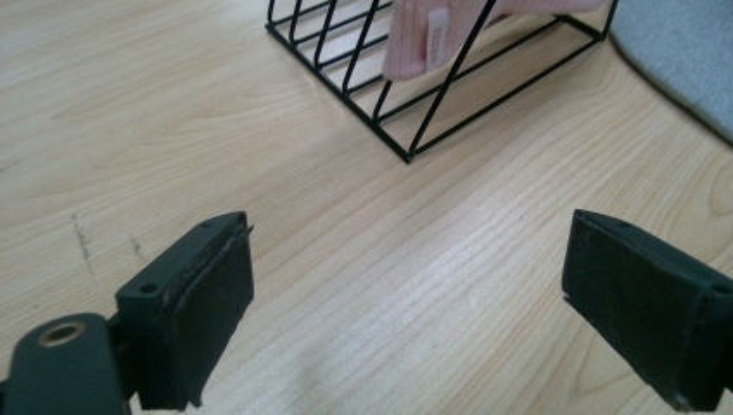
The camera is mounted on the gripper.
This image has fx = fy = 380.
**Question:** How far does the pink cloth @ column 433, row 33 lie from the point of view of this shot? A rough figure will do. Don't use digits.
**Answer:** seven inches

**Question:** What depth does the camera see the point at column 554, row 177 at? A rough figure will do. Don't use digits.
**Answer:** eight inches

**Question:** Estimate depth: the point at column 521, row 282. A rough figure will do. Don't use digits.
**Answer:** seven inches

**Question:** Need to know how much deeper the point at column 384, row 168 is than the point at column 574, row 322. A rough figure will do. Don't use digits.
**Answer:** two inches

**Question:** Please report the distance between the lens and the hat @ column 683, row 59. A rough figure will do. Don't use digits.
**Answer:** ten inches

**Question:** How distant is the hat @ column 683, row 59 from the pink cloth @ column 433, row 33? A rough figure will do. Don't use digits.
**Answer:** eight inches

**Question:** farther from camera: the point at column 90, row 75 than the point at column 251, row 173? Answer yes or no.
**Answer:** yes

